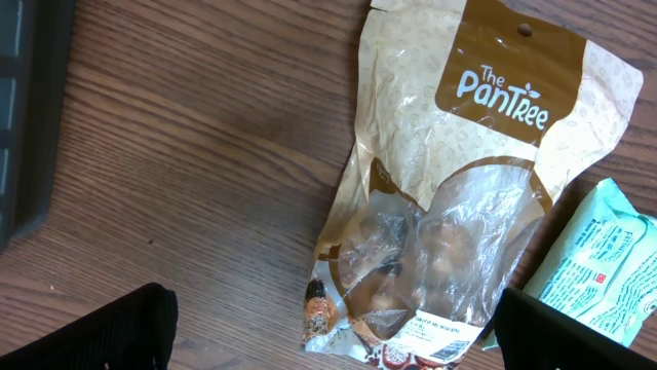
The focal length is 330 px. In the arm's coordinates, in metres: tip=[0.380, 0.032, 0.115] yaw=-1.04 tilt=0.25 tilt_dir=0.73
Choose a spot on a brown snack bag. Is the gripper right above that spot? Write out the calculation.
Brown snack bag: at (496, 98)
Spot straight below the gripper: (337, 202)
Gap right in the picture ≈ 0.076 m
Gap up in the picture ≈ 0.062 m
Picture right, in the arm's axes = (cos(yaw), sin(yaw)) = (cos(-1.04), sin(-1.04)) = (0.506, -0.862)
Picture up, in the arm's axes = (-sin(yaw), cos(yaw)) = (0.862, 0.506)
Move = gap right · picture right + gap up · picture up = 0.076 · (0.506, -0.862) + 0.062 · (0.862, 0.506) = (0.092, -0.034) m
Target = tip + move = (0.380, 0.032) + (0.092, -0.034) = (0.472, -0.002) m
Distance to move = √(0.092² + (-0.034)²) = 0.098 m
Lined up (within 0.02 m)? 0.098 ≥ 0.02, so no
